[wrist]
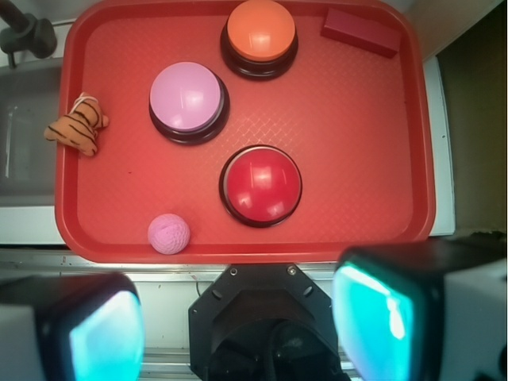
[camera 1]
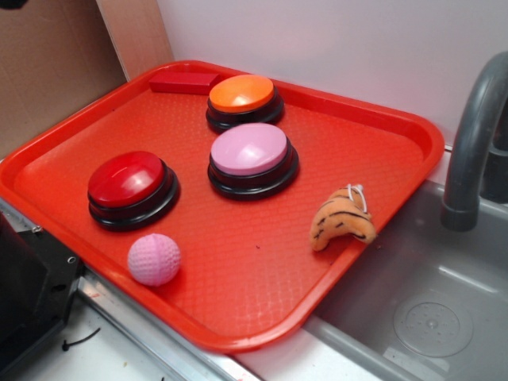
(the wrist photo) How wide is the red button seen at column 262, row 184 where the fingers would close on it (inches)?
3.1
